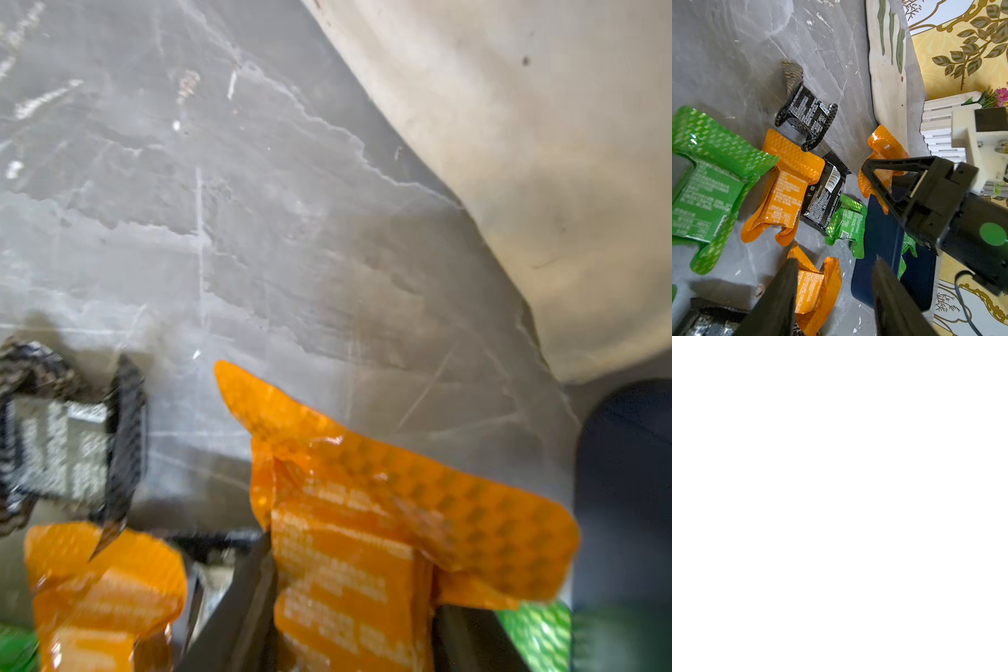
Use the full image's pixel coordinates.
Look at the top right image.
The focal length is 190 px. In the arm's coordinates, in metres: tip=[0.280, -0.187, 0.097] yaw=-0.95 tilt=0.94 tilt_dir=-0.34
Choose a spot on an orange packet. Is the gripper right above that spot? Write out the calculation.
Orange packet: pixel (814, 284)
Going straight down, the gripper lands at: (758, 233)
Gap right in the image ≈ 0.057 m
Gap up in the image ≈ -0.062 m
Image right, in the arm's axes = (cos(yaw), sin(yaw)) = (cos(-0.95), sin(-0.95)) = (0.582, -0.813)
Image up, in the arm's axes = (-sin(yaw), cos(yaw)) = (0.813, 0.582)
Move = gap right × image right + gap up × image up = 0.057 × (0.582, -0.813) + (-0.062) × (0.813, 0.582) = (-0.017, -0.082) m
New position = tip + move = (0.280, -0.187) + (-0.017, -0.082) = (0.263, -0.269) m
Distance to move = √((-0.017)² + (-0.082)²) = 0.084 m
Lined up (within 0.02 m)? 0.084 ≥ 0.02, so no
